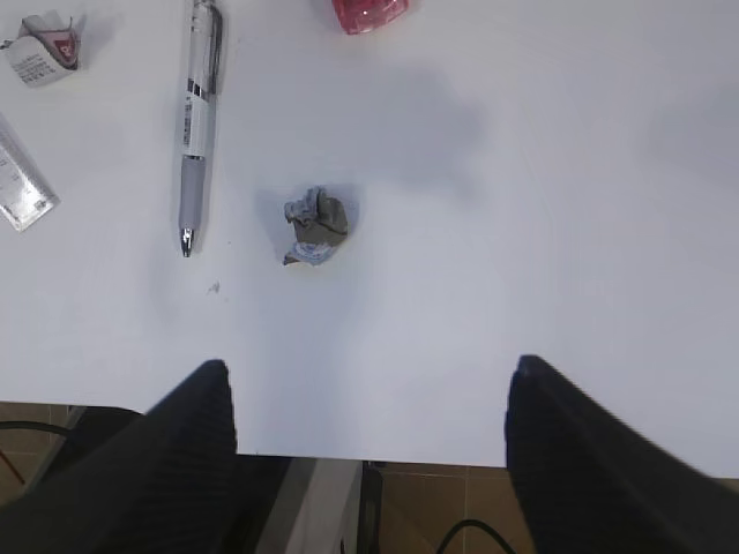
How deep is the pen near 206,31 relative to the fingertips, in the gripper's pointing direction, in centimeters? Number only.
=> 22.6
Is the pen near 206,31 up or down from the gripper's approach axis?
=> up
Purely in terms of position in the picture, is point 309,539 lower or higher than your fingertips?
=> lower
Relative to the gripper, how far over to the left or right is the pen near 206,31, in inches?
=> 3.2 to the left
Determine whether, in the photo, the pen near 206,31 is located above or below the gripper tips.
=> above
